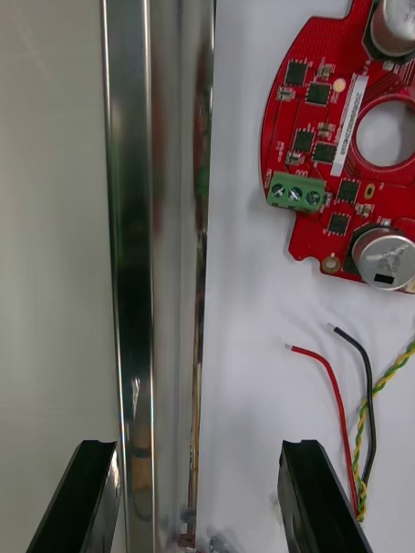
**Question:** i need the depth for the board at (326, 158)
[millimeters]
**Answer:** 108

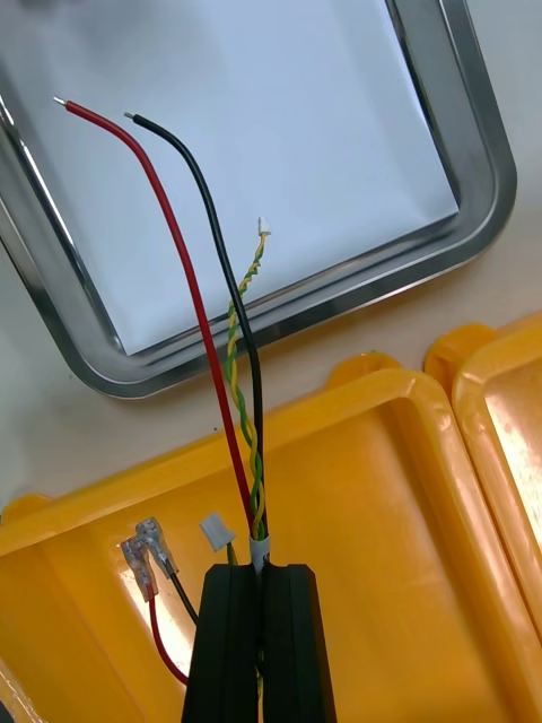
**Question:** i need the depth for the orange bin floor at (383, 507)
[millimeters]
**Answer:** 297

